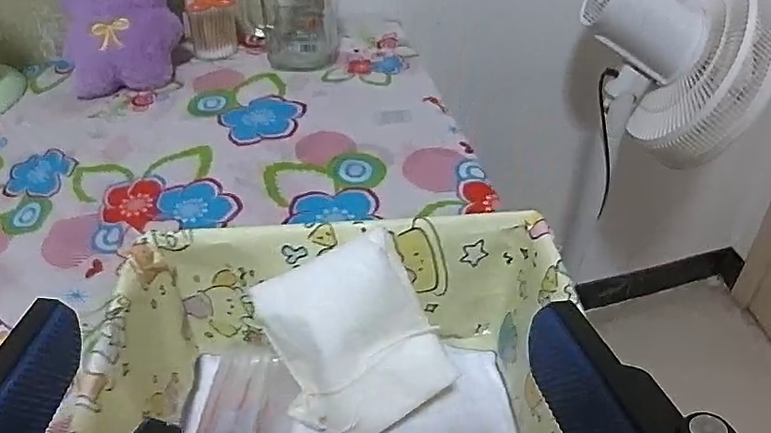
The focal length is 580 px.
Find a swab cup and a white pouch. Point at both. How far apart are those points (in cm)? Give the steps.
Swab cup: at (211, 24), depth ≈ 65.8 cm
White pouch: at (355, 347), depth ≈ 24.3 cm
Gap across the image ≈ 26.4 cm
Depth gap = 65.8 - 24.3 = 41.5 cm
Straight-line distance = sqrt(gap across the image^2 + depth gap^2) = sqrt(26.4^2 + 41.5^2) = 49.2 cm
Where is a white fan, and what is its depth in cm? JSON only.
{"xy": [683, 57], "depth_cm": 59.3}
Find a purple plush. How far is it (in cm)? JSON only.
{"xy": [119, 20], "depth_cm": 60.1}
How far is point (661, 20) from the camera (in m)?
0.586
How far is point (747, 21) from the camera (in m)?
0.503
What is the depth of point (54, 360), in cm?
9.5
